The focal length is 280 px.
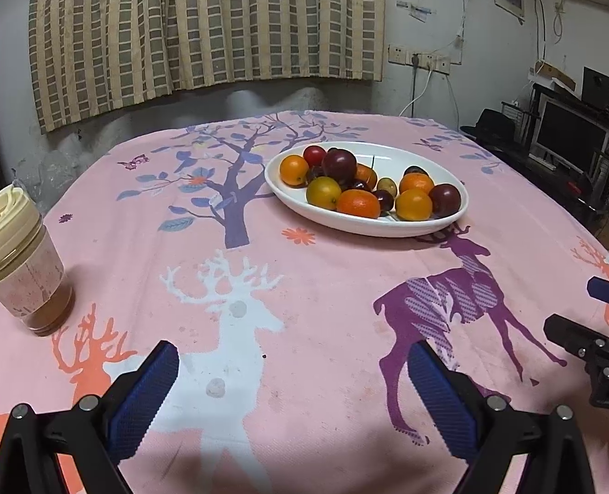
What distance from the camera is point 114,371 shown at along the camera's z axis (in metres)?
0.150

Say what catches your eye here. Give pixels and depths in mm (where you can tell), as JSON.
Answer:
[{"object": "pink tablecloth", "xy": [296, 285], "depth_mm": 226}, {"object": "lidded cup", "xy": [19, 258]}, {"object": "white oval plate", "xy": [397, 162], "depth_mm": 416}]

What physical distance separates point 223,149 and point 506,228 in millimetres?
470

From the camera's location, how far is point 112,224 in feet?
0.959

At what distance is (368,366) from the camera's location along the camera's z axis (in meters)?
0.170

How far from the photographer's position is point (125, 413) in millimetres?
58

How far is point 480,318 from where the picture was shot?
199mm

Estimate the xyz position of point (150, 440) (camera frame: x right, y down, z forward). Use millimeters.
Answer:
(-90, 113, 119)

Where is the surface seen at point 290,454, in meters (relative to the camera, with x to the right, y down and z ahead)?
(-0.006, 0.112, 0.123)

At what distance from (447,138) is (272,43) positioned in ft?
2.244

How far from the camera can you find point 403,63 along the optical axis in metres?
1.005

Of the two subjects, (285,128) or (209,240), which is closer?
(209,240)

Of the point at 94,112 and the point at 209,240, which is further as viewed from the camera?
the point at 94,112

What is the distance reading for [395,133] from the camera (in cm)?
60.0

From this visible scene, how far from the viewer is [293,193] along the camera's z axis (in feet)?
1.118

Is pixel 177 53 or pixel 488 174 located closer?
pixel 488 174

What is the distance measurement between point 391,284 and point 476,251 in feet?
0.403

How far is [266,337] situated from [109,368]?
12.0 centimetres
